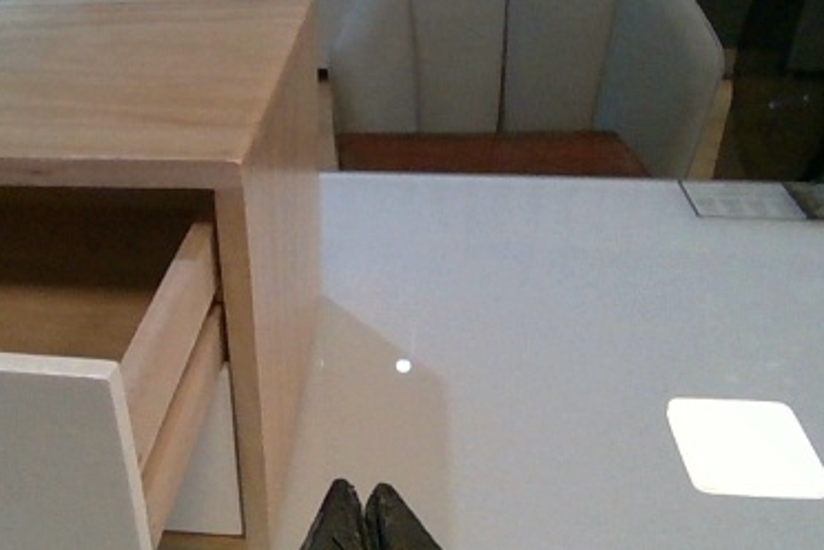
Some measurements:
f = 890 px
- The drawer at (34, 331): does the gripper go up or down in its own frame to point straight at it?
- Shift down.
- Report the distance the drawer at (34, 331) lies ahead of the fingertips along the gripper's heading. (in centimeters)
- Estimated 24.9cm.
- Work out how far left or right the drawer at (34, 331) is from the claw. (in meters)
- Something like 0.119m to the left.
